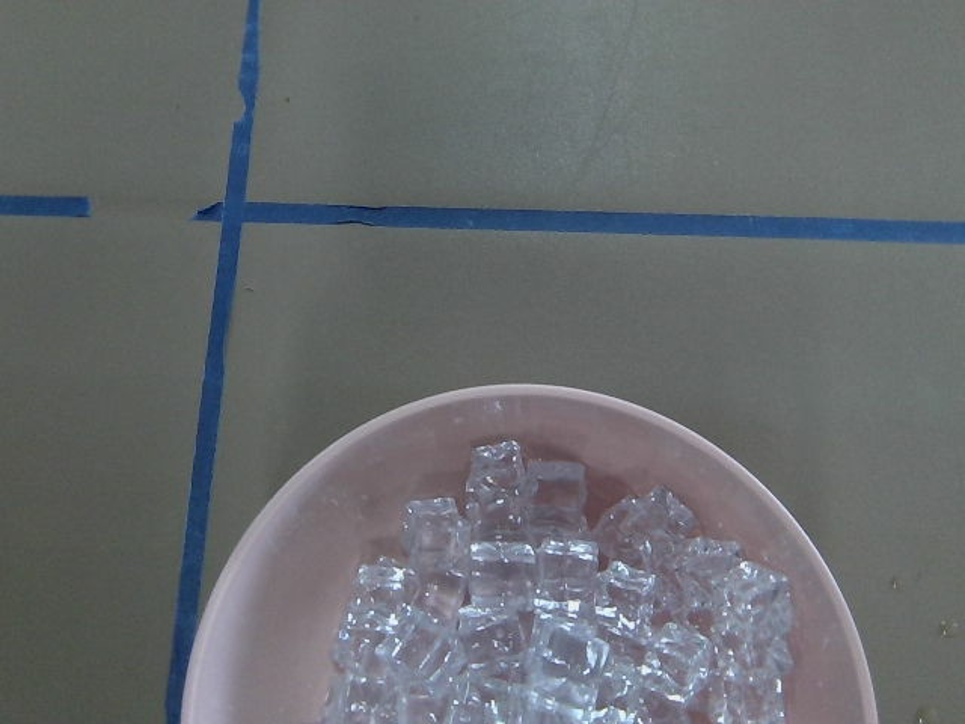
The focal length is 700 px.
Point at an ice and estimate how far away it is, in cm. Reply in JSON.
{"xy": [501, 566], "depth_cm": 26.1}
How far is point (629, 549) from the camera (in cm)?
26.2
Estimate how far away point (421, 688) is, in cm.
25.1
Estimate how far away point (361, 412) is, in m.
0.32
